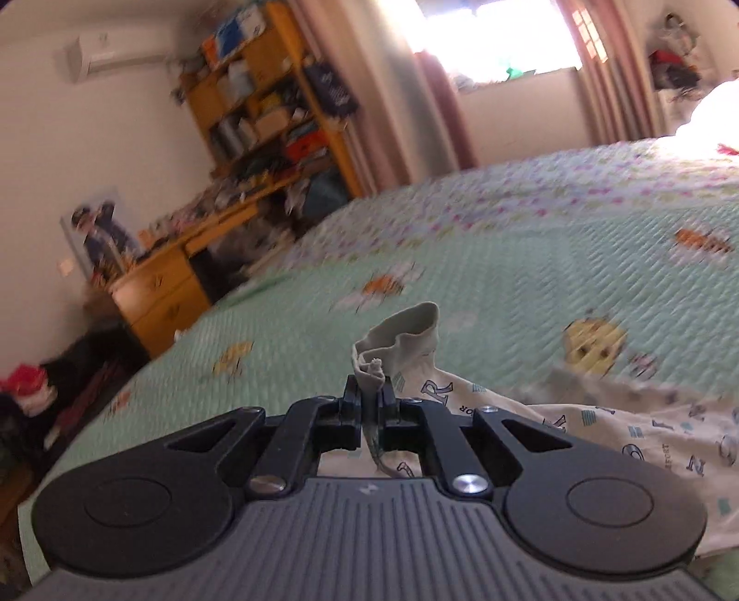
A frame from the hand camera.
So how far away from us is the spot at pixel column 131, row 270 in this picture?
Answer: Around 118.7 cm
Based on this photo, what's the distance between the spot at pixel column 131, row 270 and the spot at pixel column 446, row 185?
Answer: Around 130.4 cm
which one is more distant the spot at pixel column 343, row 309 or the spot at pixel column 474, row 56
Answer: The spot at pixel column 474, row 56
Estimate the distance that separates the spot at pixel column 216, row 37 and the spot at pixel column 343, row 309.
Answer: Around 235.6 cm
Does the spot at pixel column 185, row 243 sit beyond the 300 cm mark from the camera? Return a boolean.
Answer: False
